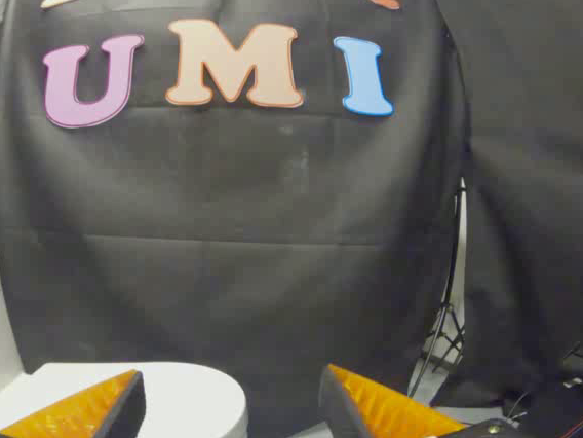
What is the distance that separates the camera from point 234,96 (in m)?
0.81

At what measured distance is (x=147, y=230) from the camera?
769mm

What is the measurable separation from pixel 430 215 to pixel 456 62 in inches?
27.60

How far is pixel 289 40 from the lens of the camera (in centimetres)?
84.8

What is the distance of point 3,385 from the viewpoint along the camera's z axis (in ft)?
1.19

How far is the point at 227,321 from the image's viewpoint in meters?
0.79

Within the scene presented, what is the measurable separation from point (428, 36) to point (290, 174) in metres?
0.84

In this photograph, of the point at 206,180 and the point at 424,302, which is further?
the point at 424,302

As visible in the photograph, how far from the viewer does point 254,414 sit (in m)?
0.80

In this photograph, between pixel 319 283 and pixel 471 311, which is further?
pixel 471 311

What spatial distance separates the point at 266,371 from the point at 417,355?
0.50 metres

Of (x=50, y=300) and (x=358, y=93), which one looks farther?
(x=358, y=93)

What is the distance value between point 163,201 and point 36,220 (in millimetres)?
368

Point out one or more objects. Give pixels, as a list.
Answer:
- toilet lid (177, 404)

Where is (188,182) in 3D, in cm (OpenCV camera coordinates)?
(-25.0, -10.6, 79.6)

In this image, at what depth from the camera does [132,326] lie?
0.75 m

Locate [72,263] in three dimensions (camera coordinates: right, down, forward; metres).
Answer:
(-0.558, 0.123, 0.725)

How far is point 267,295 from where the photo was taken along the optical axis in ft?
2.66
